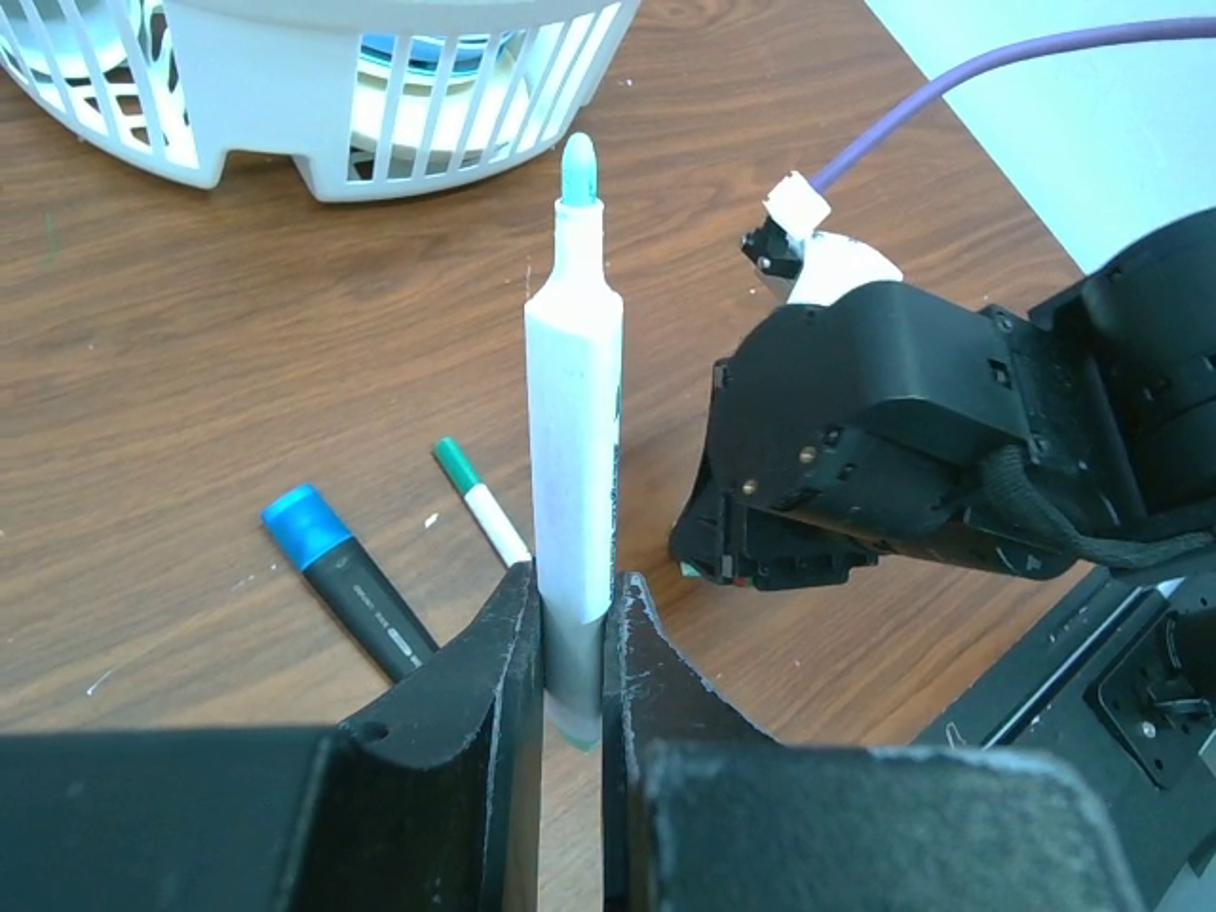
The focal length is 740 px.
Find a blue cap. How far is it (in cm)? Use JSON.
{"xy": [301, 521], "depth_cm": 32.5}
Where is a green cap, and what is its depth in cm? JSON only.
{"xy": [449, 455], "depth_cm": 37.1}
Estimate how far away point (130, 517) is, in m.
0.316
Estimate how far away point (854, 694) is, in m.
0.406
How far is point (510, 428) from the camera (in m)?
0.398
